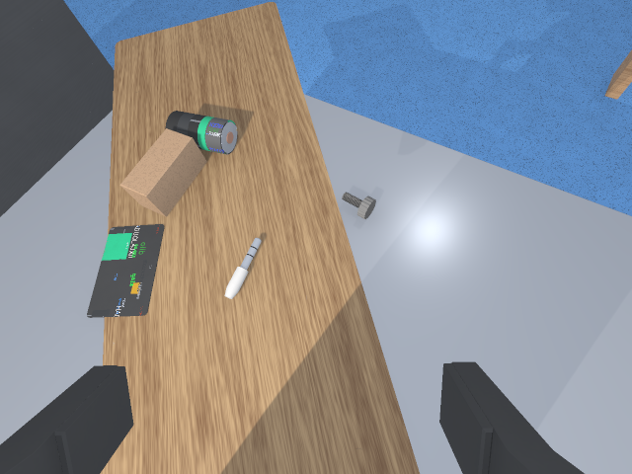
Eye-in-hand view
Out of the battery at x=205, y=130 and point x=627, y=272, closest to the camera is point x=627, y=272.
The distance from the camera to the bolt at x=362, y=205 is 304mm.
Along the camera's viewing axis, the card at x=126, y=272 is 321mm out.
From the lens, point x=65, y=334 is about 303mm away.
When the box at x=165, y=172 and point x=355, y=410 are compared by camera distance, the farther is the box at x=165, y=172.
Looking at point x=356, y=239 and point x=392, y=100, the camera sits closer to point x=356, y=239.
The distance of the box at x=165, y=172 from the bolt at x=362, y=205 is about 175mm.
